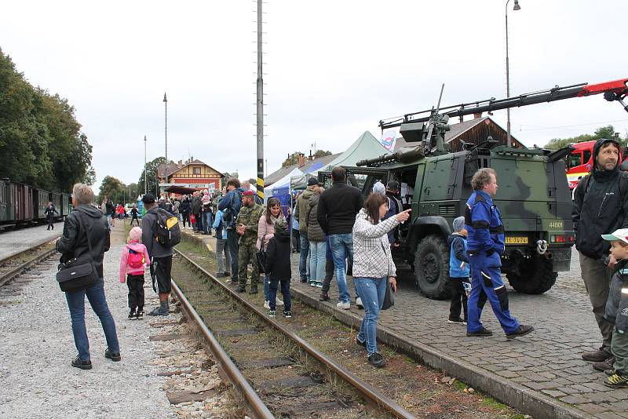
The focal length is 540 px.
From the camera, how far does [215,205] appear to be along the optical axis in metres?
20.9

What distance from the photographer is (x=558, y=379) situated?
4469 mm

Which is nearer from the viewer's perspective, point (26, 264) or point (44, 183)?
point (26, 264)

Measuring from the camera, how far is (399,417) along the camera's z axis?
397 centimetres

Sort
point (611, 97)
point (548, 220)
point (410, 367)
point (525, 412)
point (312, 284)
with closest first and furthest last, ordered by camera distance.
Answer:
point (525, 412) → point (410, 367) → point (548, 220) → point (312, 284) → point (611, 97)

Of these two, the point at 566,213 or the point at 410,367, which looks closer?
the point at 410,367

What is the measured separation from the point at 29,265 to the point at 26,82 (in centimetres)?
4055

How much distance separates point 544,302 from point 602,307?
344 cm

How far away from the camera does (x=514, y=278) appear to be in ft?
30.1

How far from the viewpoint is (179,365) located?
5789mm

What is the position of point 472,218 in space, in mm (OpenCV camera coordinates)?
(1629, 93, 5602)

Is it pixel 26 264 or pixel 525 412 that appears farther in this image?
pixel 26 264

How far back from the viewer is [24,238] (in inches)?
1032

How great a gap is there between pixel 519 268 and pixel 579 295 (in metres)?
1.00

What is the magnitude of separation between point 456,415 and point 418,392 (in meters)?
0.55

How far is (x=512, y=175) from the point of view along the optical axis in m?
8.38

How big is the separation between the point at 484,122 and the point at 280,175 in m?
34.3

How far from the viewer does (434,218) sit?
8.37m

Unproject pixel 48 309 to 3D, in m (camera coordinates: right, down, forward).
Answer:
(-4.32, 1.63, 8.84)

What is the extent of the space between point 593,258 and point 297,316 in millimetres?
4364

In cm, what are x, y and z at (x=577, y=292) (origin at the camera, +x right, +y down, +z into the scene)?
(442, 139, 912)

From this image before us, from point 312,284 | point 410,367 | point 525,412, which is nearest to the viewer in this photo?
point 525,412

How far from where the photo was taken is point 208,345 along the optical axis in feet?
20.4
